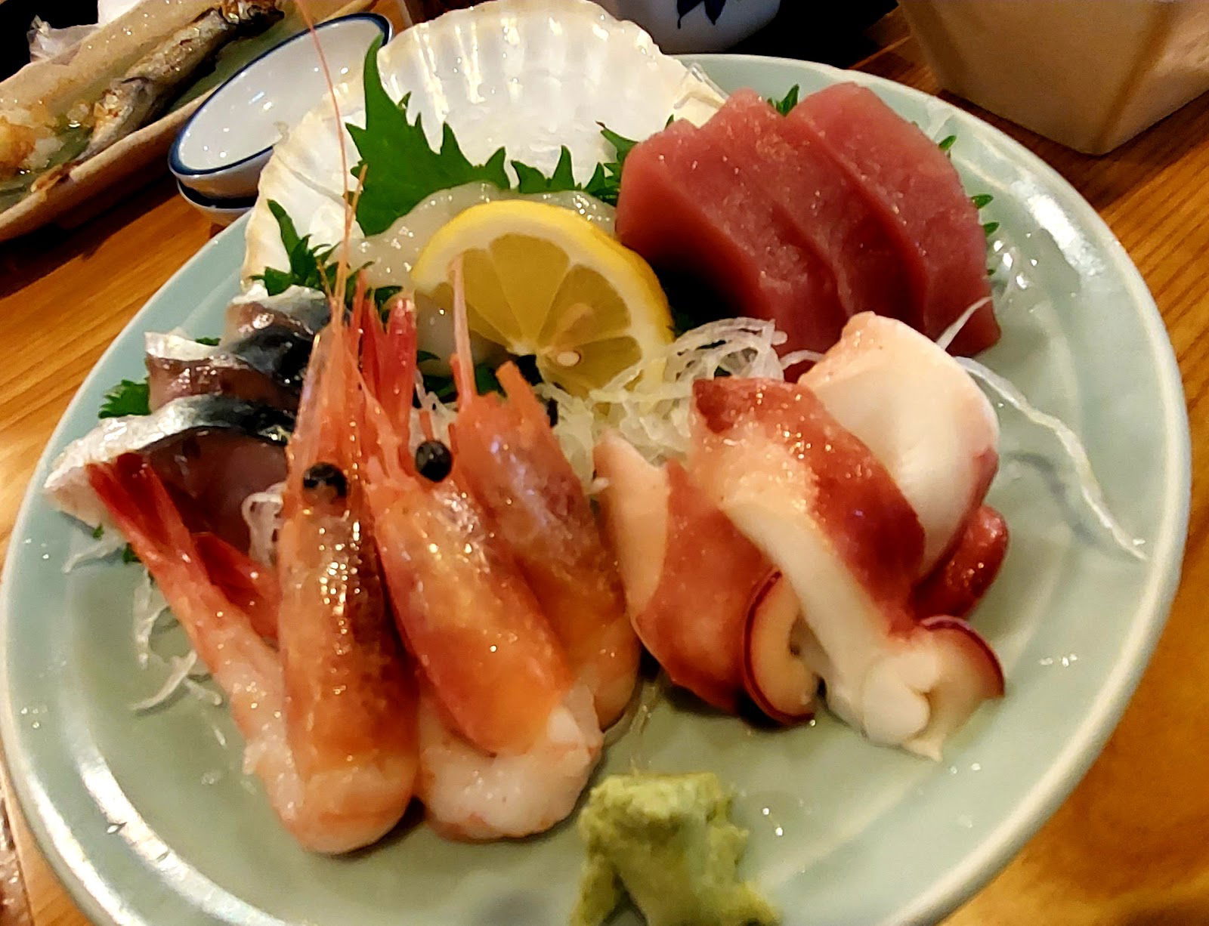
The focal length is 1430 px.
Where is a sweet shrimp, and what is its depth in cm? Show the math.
Pixel: (322, 624)
Opposite edges: (336, 312), (350, 849)
Span in the image = √((350 - 336)² + (849 - 312)²) = 537 px
Actual span ≈ 9.6 cm
Distance = focal length · actual span / span in the image = 1430 · 9.6 / 537 = 25.6 cm
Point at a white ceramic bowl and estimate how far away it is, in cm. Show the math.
Pixel: (267, 106)
Opposite edges: (180, 180), (374, 13)
Span in the image = √((374 - 180)² + (180 - 13)²) = 256 px
Actual span ≈ 8.5 cm
Distance = focal length · actual span / span in the image = 1430 · 8.5 / 256 = 47.5 cm
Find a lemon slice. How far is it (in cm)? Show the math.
Pixel: (549, 289)
Opposite edges: (433, 236), (665, 344)
Span in the image = √((665 - 433)² + (344 - 236)²) = 256 px
Actual span ≈ 5.4 cm
Distance = focal length · actual span / span in the image = 1430 · 5.4 / 256 = 30.2 cm
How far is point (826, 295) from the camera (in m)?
0.290
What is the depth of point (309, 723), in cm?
24.7
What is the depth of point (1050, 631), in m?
0.243
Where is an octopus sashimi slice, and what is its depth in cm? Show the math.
Pixel: (842, 560)
Opposite edges: (729, 378), (950, 730)
Span in the image = √((950 - 729)² + (730 - 378)²) = 416 px
Actual span ≈ 6.9 cm
Distance = focal length · actual span / span in the image = 1430 · 6.9 / 416 = 23.7 cm
